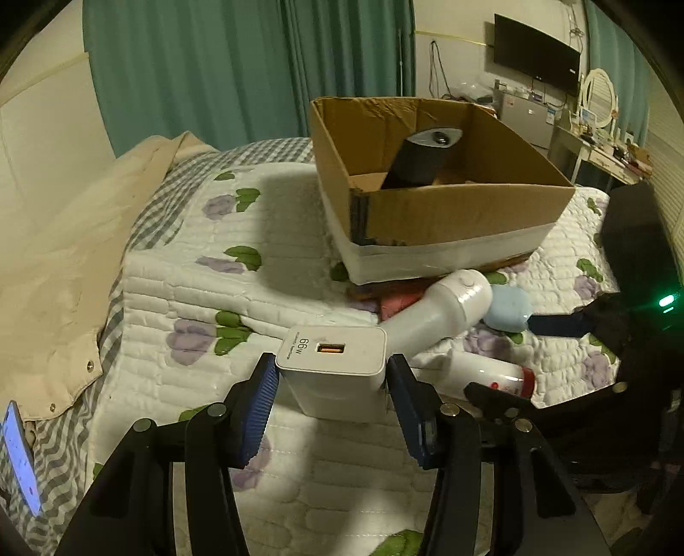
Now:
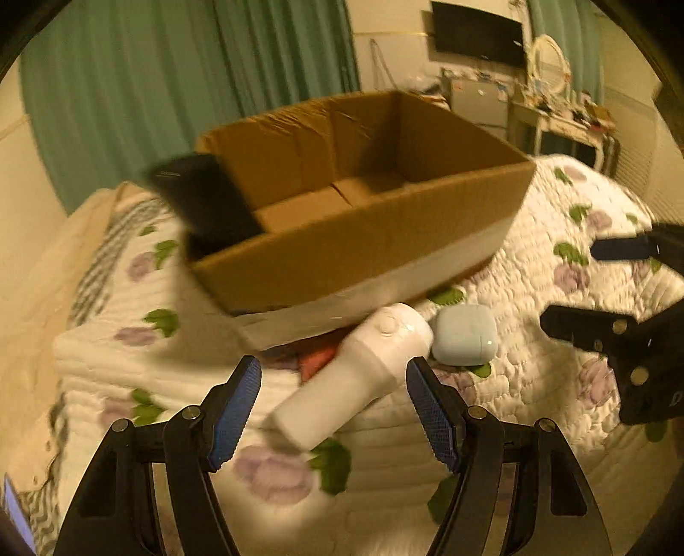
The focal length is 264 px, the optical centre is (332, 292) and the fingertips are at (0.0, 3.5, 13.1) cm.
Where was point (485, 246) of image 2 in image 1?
[529, 243]
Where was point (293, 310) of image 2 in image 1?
[405, 250]
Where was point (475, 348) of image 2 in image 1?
[515, 319]
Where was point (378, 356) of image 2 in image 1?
[460, 301]
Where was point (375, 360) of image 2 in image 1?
[457, 304]
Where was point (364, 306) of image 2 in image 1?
[448, 262]
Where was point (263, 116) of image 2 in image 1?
[366, 99]
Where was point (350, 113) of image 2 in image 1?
[433, 114]
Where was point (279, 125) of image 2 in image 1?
[377, 110]
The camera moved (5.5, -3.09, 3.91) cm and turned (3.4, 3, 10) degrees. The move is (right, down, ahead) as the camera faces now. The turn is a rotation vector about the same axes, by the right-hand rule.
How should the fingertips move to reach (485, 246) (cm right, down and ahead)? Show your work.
In image 1: (529, 243)
Lens distortion: too large to triangulate
Depth by eye ≈ 16.8 cm
Right of the camera ≈ 11.3 cm
Down from the camera ≈ -3.4 cm
From the fingertips = (right, down, depth) - fingertips = (11.3, -3.4, 16.8) - (0.0, 3.5, 13.1) = (11.3, -6.9, 3.7) cm
Between the fingers? no
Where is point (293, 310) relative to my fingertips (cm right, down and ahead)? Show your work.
In image 1: (405, 250)
Lens distortion: small
Corrected for the turn = (405, 250) rotated by (-3.4, -3, -10) degrees = (383, 256)
Disparity in x = 383 - 293 = 90 px
Pixels from centre = 383 - 332 = 51 px
Depth = (focal length * move right - pixels from centre * move ahead) / disparity = (264 * 5.5 - 51 * 3.91) / 90 = (1452 - 199.41) / 90 = 1252.59 / 90 = 13.9 cm
Right of the camera = (x - centre x) * depth / focal length = (293 - 332) * 13.9 / 264 = -2.1 cm
Down from the camera = (y - centre y) * depth / focal length = (310 - 292) * 13.9 / 264 = 0.9 cm
From the fingertips = (right, down, depth) - fingertips = (-2.1, 0.9, 13.9) - (0.0, 3.5, 13.1) = (-2.1, -2.6, 0.8) cm
Between the fingers? no
